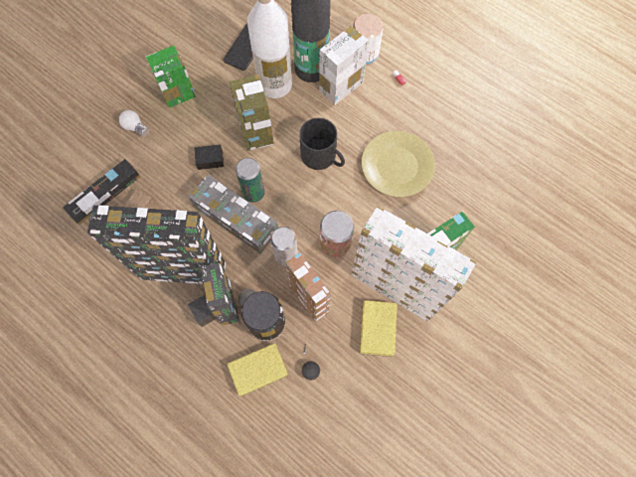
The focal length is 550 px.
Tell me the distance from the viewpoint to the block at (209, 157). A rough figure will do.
approx. 4 feet
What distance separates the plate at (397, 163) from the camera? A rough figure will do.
approx. 4 feet
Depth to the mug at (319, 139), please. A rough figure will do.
approx. 4 feet
